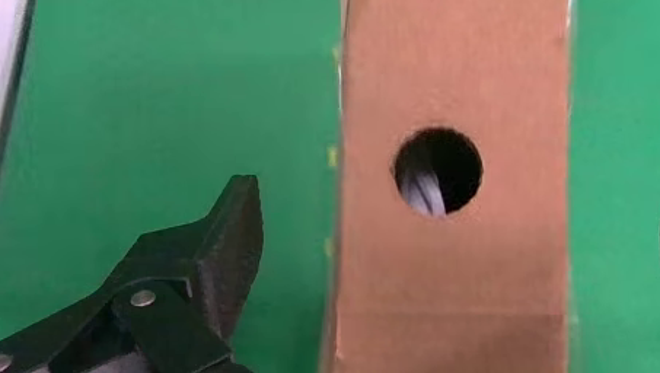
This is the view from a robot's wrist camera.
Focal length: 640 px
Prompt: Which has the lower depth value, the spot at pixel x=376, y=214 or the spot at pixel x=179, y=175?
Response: The spot at pixel x=376, y=214

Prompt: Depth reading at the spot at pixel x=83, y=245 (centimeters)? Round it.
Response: About 40 cm

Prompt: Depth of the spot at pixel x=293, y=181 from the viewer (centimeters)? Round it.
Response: About 39 cm

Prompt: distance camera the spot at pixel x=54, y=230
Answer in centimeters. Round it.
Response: About 41 cm

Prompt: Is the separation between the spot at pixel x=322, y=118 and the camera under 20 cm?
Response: Nope

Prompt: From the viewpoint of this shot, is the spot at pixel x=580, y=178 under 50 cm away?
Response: Yep

